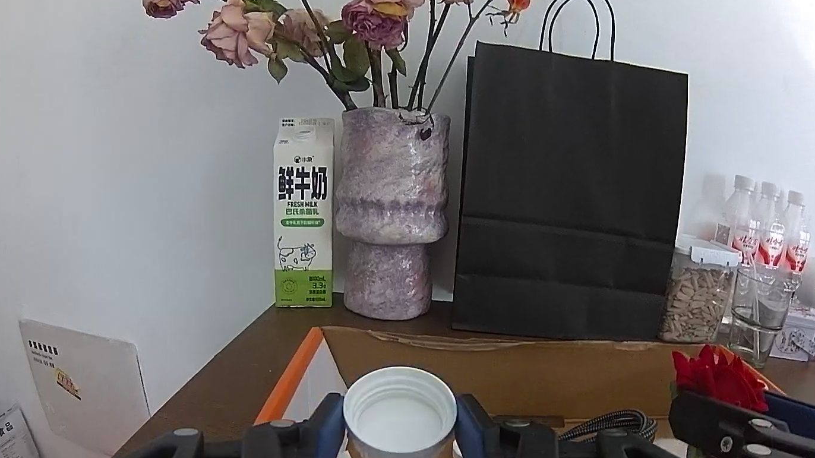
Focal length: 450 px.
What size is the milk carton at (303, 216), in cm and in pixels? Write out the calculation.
Actual size ≈ 23.6 cm
Opposite edges: (303, 306), (304, 118)
Apparent size = √((304 − 303)² + (306 − 118)²) = 188 px
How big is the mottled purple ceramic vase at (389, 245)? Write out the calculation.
Actual size ≈ 24.0 cm
Opposite edges: (388, 319), (392, 110)
Apparent size = √((392 − 388)² + (319 − 110)²) = 209 px
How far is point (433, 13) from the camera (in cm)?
37.8
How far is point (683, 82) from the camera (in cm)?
38.3
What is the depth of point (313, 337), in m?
0.292
